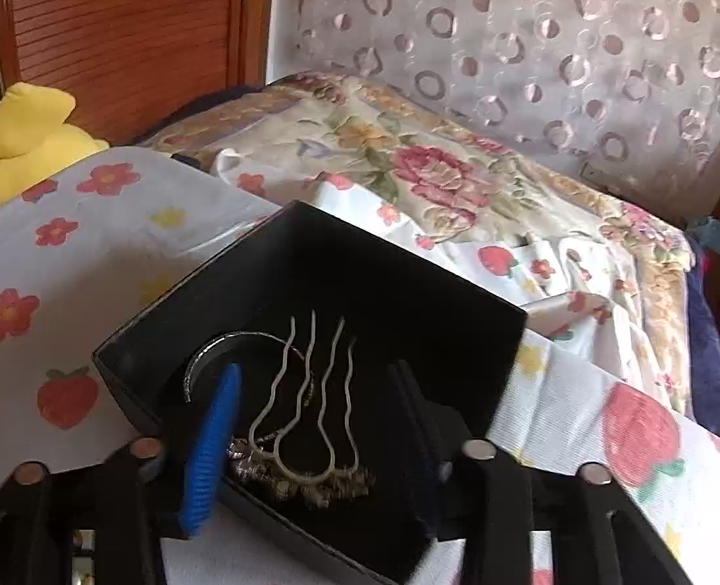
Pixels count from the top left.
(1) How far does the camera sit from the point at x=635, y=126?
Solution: 141.9 centimetres.
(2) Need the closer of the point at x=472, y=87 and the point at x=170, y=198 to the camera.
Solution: The point at x=170, y=198.
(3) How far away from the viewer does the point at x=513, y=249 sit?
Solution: 76.9 centimetres.
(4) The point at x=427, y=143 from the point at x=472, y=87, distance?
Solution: 89.8 centimetres.
